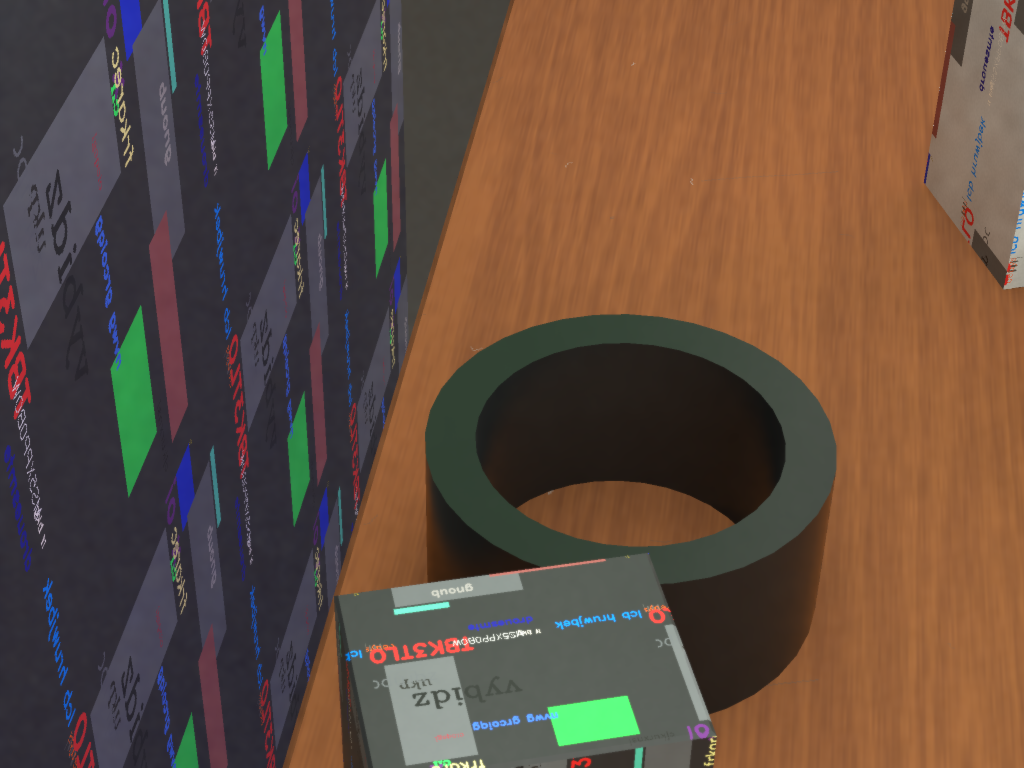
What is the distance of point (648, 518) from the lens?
554 mm

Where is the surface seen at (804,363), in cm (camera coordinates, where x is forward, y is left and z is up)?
(60.6, -8.6, 0.6)

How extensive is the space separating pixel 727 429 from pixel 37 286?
0.463 m

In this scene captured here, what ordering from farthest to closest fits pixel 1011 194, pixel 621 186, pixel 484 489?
pixel 621 186
pixel 1011 194
pixel 484 489

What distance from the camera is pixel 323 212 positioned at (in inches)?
59.90

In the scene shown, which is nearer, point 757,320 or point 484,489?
point 484,489

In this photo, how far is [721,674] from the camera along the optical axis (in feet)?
1.615

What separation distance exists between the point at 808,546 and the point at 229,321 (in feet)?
2.695

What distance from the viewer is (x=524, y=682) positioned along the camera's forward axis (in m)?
0.402

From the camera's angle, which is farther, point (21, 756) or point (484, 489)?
point (21, 756)

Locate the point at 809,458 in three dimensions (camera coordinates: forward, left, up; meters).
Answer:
(0.501, -0.072, -0.018)

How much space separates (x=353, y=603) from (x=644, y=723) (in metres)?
0.065

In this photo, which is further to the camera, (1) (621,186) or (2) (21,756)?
(2) (21,756)

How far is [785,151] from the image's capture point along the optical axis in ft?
2.278

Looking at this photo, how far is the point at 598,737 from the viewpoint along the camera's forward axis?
1.286ft

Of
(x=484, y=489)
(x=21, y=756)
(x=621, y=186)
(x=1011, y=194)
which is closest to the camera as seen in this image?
(x=484, y=489)

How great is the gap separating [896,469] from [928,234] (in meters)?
0.116

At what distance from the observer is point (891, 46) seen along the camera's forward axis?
29.51 inches

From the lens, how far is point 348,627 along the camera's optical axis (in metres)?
0.413

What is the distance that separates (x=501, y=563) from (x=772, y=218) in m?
0.226

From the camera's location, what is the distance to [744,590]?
1.564 ft

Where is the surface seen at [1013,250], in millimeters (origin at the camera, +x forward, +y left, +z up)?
(625, -152, 40)

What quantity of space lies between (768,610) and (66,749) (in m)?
0.621
